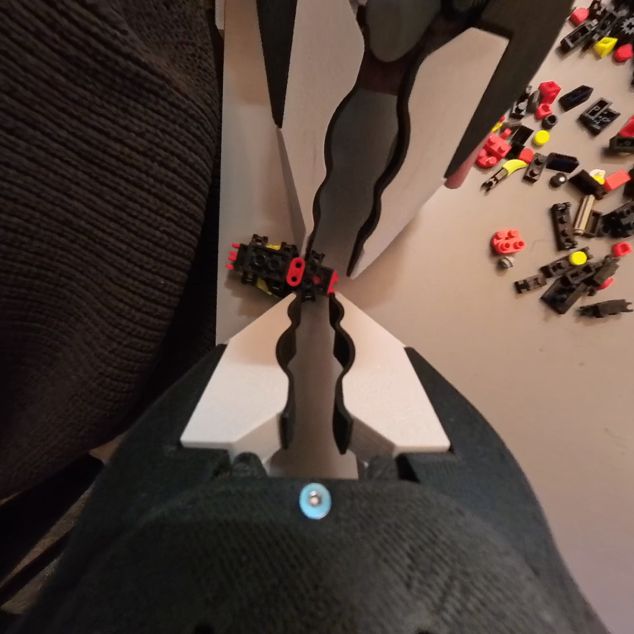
Input: How far from the camera would you say pixel [617, 564] is, in inches?
Output: 6.2
Input: Find the distance between pixel [527, 11] and pixel [439, 325]. Answer in inches.
Output: 5.1
Input: How far is pixel [522, 128] from pixel [248, 295], in inches?
Output: 7.7
Input: Is pixel [312, 448] more in the foreground than pixel [527, 11]?
Output: No.
Input: Please report the distance between the lens and pixel [248, 295]. Answer in inches.
Output: 6.6
Input: Which is nearest the camera out of pixel [71, 386] and pixel [522, 128]?
Output: pixel [71, 386]
